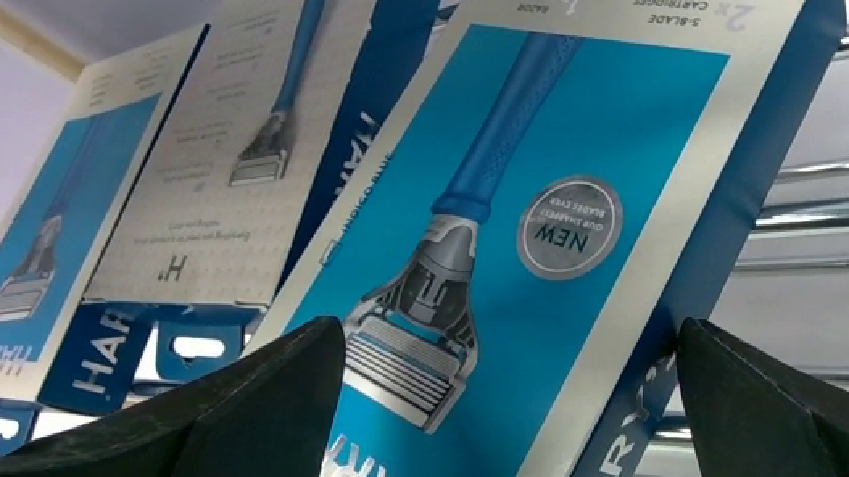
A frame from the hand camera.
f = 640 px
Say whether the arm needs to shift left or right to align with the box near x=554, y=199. right
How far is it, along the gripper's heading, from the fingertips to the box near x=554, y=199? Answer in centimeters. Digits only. 2.8
